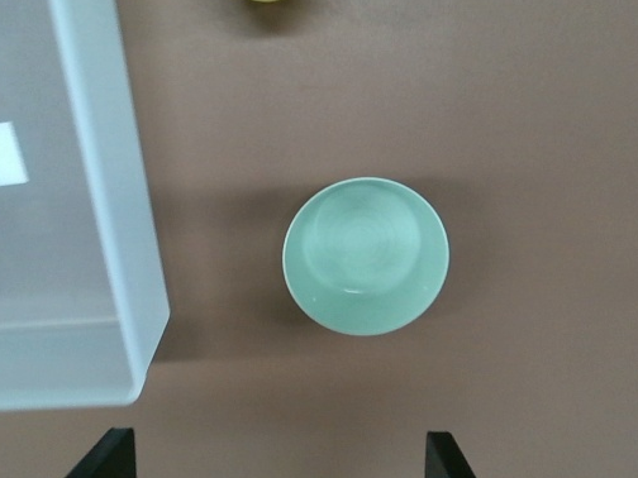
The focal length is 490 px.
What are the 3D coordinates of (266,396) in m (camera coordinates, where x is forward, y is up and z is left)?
(0.447, -0.145, 0.049)

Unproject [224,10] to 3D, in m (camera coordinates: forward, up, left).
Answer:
(0.347, 0.160, 0.066)

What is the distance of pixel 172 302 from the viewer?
41.6cm

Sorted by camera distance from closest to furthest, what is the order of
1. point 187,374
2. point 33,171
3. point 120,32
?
point 120,32 → point 33,171 → point 187,374

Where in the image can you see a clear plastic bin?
(96, 133)

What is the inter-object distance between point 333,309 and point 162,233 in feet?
0.50

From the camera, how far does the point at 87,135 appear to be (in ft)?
0.91

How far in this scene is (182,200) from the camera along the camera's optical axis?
0.39 m

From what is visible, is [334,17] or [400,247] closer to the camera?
[334,17]

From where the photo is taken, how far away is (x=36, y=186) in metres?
0.39

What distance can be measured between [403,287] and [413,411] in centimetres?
13.1

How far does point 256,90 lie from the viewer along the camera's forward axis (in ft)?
1.20

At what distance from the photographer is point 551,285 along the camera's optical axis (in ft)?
1.36

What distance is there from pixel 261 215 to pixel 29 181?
18.4 cm

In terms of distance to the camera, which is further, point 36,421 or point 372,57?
point 36,421

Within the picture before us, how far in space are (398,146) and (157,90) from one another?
0.605 ft

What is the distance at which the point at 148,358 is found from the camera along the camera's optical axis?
33.7cm

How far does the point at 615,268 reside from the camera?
40.9 centimetres
